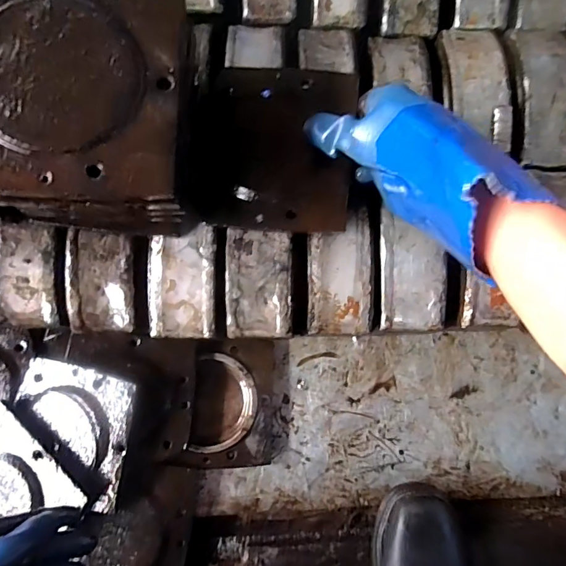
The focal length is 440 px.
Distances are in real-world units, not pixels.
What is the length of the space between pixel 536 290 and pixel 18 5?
38.1 centimetres

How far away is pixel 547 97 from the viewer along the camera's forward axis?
1.475 ft

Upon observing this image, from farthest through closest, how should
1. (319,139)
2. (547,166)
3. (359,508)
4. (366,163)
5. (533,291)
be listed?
(359,508) > (547,166) > (319,139) > (366,163) > (533,291)

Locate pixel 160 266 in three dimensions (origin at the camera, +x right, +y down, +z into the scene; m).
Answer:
(-0.113, -0.016, 0.401)

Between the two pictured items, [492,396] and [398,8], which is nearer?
[398,8]

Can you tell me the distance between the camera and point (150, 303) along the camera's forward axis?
402 millimetres

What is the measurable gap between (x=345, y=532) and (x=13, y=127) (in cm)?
52.2

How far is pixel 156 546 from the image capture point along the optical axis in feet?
1.609

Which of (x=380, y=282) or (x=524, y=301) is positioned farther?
(x=380, y=282)

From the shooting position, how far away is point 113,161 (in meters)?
0.283

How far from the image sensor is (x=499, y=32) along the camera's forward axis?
0.484 m

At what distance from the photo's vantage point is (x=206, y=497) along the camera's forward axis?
519 millimetres

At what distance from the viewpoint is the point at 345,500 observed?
53.5 centimetres

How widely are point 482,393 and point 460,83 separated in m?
0.378

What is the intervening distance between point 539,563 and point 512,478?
0.301 feet

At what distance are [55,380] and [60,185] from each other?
30.4 centimetres

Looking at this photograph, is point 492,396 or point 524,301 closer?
point 524,301

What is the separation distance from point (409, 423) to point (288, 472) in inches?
6.59

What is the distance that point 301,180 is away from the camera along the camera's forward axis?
40.2cm

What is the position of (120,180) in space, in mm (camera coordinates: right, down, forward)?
(-105, -67, 283)

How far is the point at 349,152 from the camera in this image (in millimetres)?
349

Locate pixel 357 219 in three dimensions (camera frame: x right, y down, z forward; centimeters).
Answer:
(7.1, -6.1, 41.8)

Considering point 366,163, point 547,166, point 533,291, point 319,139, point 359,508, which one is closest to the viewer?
point 533,291
